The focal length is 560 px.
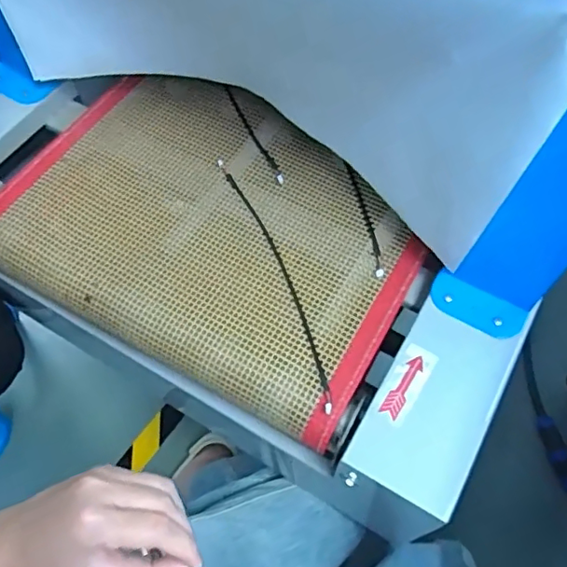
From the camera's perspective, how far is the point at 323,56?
0.448 meters

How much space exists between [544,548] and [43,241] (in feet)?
3.440

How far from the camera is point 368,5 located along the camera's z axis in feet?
1.177

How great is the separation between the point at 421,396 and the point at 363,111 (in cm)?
24.0

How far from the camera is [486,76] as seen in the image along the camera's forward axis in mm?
337

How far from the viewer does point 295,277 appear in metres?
0.509

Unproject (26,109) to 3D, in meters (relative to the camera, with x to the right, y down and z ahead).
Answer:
(-0.272, -0.184, 0.591)

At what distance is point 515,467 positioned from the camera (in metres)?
1.133

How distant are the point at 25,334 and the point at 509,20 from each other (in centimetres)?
109.9

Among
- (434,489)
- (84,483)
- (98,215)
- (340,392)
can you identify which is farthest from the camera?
(98,215)

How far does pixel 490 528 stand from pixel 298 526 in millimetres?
780

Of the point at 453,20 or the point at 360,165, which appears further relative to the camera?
the point at 360,165

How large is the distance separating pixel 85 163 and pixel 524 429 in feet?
3.175

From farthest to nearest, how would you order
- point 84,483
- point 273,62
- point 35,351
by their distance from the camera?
point 35,351 > point 273,62 > point 84,483

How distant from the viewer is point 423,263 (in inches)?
20.41

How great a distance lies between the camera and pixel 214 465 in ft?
2.705

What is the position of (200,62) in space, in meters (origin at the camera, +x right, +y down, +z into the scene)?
(-0.081, -0.213, 0.540)

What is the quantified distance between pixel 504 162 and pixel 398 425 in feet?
0.675

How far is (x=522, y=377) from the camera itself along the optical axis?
1.100m

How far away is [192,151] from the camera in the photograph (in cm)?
57.4

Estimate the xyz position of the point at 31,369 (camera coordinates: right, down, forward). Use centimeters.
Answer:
(-50.4, 17.2, 111.5)

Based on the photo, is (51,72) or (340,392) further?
(51,72)
